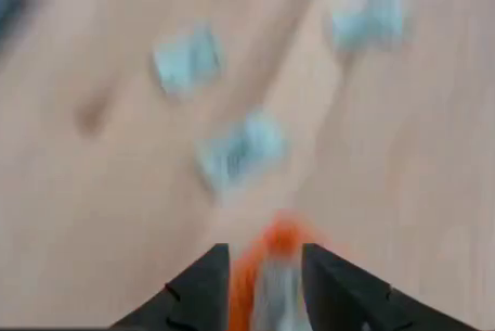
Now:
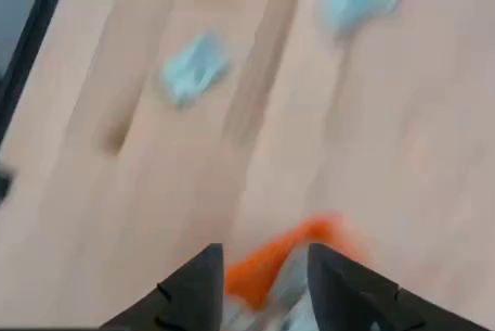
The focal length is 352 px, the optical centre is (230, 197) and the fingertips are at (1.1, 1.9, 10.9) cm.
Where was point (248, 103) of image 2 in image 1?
[241, 104]
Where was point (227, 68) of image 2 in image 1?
[222, 65]
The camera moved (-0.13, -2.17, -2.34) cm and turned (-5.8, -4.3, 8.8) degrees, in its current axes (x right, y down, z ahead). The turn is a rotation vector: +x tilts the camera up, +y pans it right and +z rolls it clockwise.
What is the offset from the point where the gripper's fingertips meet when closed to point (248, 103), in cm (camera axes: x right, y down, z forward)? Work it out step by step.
In image 1: (241, 104)
Lens distortion: small
Corrected for the turn = (241, 104) rotated by (5.8, 4.3, -8.8) degrees = (251, 62)
Parallax in y = 62 - 103 = -41 px
Pixels from centre = 62 - 197 = -135 px
Depth = (focal length × move down - pixels from centre × move ahead) / parallax = (352 × (-2.17) - (-135) × (-2.34)) / (-41) = (-763.84 - 315.9) / (-41) = -1079.74 / (-41) = 26.3 cm
Right of the camera = (x - centre x) × depth / focal length = (248 - 230) × 26.3 / 352 = 1.3 cm
Down from the camera = (y - centre y) × depth / focal length = (103 - 197) × 26.3 / 352 = -7.0 cm
Offset = (right, down, depth) - fingertips = (1.3, -7.0, 26.3) - (1.1, 1.9, 10.9) = (0.2, -8.9, 15.4) cm
Would the fingertips close on that exact spot? no
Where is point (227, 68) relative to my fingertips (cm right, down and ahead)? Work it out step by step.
In image 1: (222, 65)
Lens distortion: small
Corrected for the turn = (222, 65) rotated by (5.8, 4.3, -8.8) degrees = (225, 24)
Parallax in y = 24 - 68 = -44 px
Pixels from centre = 24 - 197 = -173 px
Depth = (focal length × move down - pixels from centre × move ahead) / parallax = (352 × (-2.17) - (-173) × (-2.34)) / (-44) = (-763.84 - 404.82) / (-44) = -1168.66 / (-44) = 26.6 cm
Right of the camera = (x - centre x) × depth / focal length = (227 - 230) × 26.6 / 352 = -0.2 cm
Down from the camera = (y - centre y) × depth / focal length = (68 - 197) × 26.6 / 352 = -9.7 cm
Offset = (right, down, depth) - fingertips = (-0.2, -9.7, 26.6) - (1.1, 1.9, 10.9) = (-1.3, -11.6, 15.7) cm
Would the fingertips close on that exact spot? no
